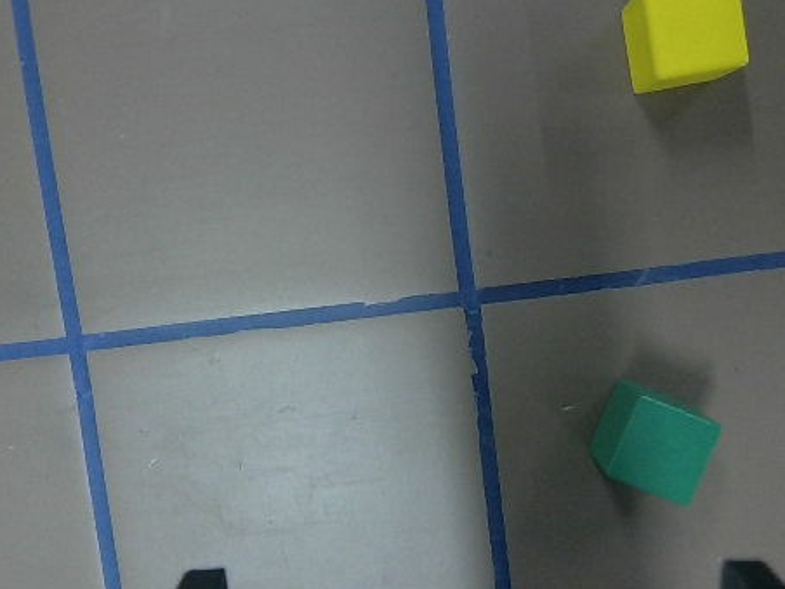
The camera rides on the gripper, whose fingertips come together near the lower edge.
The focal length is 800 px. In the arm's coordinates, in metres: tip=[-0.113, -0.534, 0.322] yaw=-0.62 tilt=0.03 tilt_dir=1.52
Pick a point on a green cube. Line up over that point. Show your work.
Green cube: pixel (653, 445)
Spot straight below the gripper: (434, 342)
Offset right in the picture ≈ 0.121 m
Offset up in the picture ≈ -0.052 m
Picture right, in the arm's axes = (cos(yaw), sin(yaw)) = (cos(-0.62), sin(-0.62)) = (0.814, -0.581)
Picture up, in the arm's axes = (-sin(yaw), cos(yaw)) = (0.581, 0.814)
Move = offset right × picture right + offset up × picture up = 0.121 × (0.814, -0.581) + (-0.052) × (0.581, 0.814) = (0.068, -0.113) m
Target = tip + move = (-0.113, -0.534) + (0.068, -0.113) = (-0.045, -0.647) m
Length of the move = √(0.068² + (-0.113)²) = 0.132 m
Lined up before moving (within 0.02 m)? 0.132 ≥ 0.02, so no
